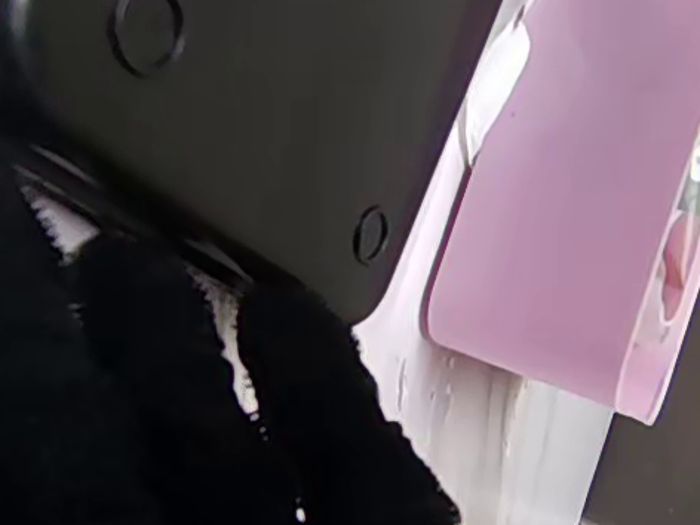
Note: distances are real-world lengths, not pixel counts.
How far is pixel x=635, y=235 from pixel x=220, y=14?
The distance separating pixel x=635, y=235 and pixel x=220, y=14 is roughly 0.147 m.
From the camera's point of view, is pixel x=125, y=88 more than 0.2 m away? (Y/N)
N
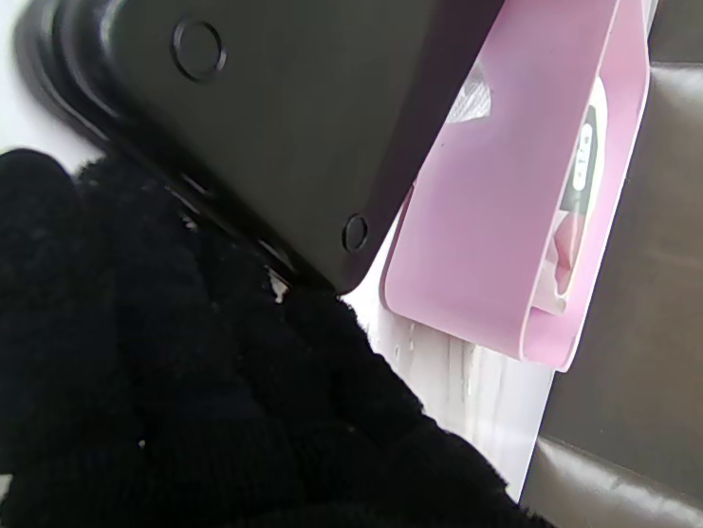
How far is pixel x=165, y=427 from pixel x=32, y=267?
The distance separating pixel x=165, y=427 and pixel x=32, y=267 is roughly 0.027 m.
From the camera's point of view, is pixel x=18, y=125 more than 0.16 m away? (Y/N)
N
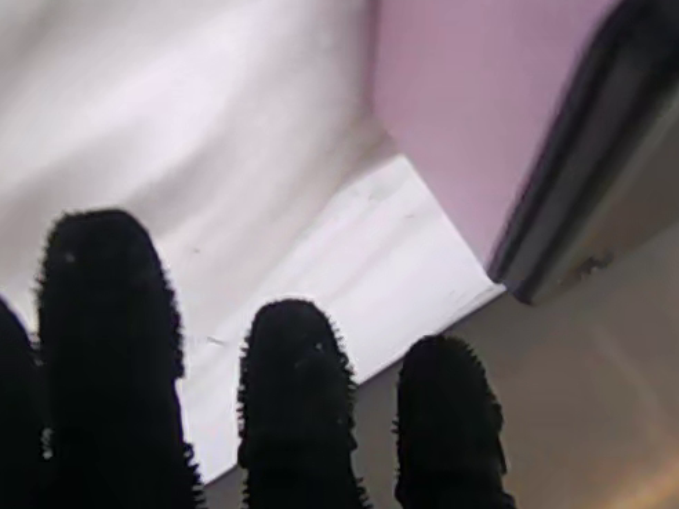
How far is pixel x=276, y=275 from pixel x=580, y=415?
The distance separating pixel x=276, y=275 and pixel x=580, y=415 is roughly 0.258 m.
From the camera's point of view, is pixel x=276, y=275 more than 0.44 m away? (Y/N)
N
